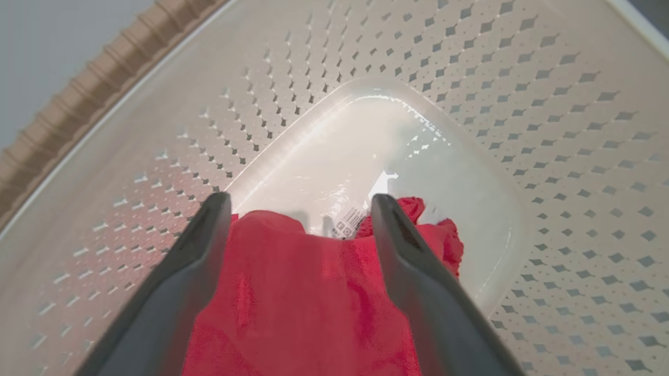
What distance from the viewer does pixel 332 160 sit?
231 millimetres

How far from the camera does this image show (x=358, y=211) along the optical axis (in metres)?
0.23

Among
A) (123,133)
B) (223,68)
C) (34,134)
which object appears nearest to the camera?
(34,134)

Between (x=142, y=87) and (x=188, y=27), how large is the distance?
24 millimetres

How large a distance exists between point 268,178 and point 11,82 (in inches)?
7.29

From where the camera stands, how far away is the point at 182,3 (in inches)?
3.91

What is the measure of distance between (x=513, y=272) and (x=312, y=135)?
15.7cm

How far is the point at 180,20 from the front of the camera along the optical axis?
103 mm

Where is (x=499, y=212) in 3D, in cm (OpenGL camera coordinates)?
(10.8, -1.6, -24.5)

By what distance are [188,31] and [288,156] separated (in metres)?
0.12

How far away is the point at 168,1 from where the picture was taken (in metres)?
0.09

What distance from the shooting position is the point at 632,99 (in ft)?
0.53

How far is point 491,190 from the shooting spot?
24.5cm

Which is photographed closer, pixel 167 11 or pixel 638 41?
pixel 167 11

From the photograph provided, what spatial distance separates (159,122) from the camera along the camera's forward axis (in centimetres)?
12.5

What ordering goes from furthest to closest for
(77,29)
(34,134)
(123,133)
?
1. (77,29)
2. (123,133)
3. (34,134)

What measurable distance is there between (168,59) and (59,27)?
181 millimetres

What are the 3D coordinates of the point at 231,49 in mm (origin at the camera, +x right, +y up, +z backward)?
(-40, 54, -133)

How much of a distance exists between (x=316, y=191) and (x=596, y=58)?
15.1 centimetres

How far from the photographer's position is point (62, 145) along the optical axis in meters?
0.09

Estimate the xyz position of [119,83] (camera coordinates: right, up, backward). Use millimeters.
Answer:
(-64, 32, -98)

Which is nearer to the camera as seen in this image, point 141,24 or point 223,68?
point 141,24
